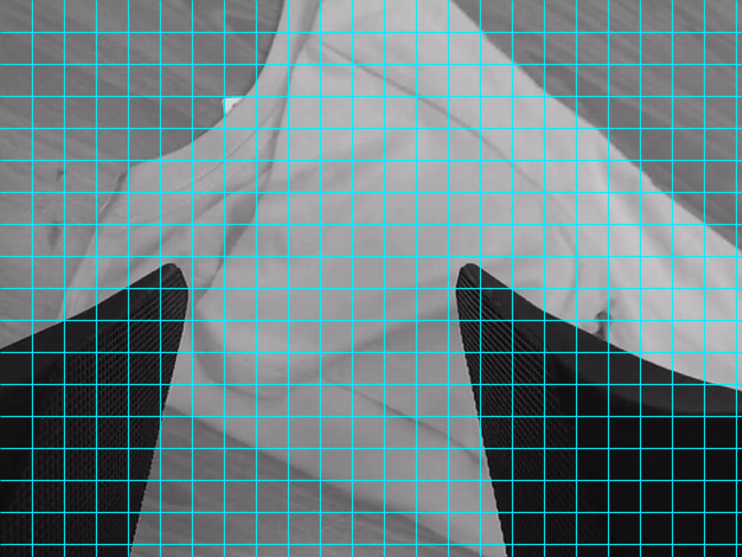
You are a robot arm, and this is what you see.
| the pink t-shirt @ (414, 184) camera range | 0.30 m. |
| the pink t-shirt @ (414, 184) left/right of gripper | Right. |
